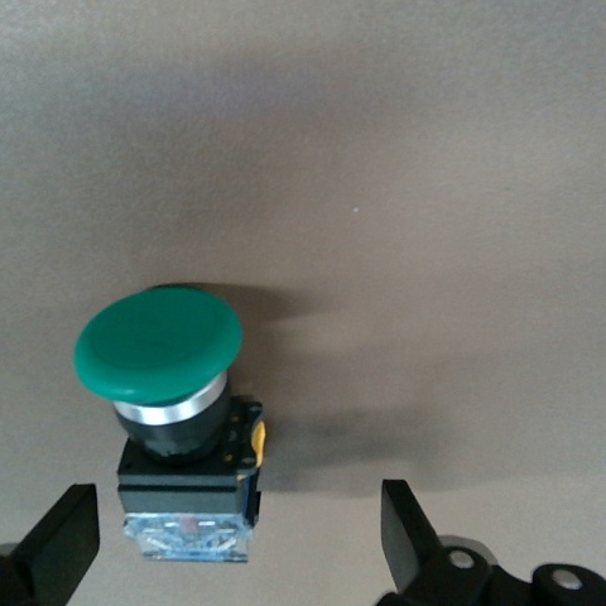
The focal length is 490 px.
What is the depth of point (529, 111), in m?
0.100
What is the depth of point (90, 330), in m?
0.118
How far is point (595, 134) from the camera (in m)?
0.101
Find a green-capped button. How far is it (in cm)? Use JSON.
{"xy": [160, 341], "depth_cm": 11.4}
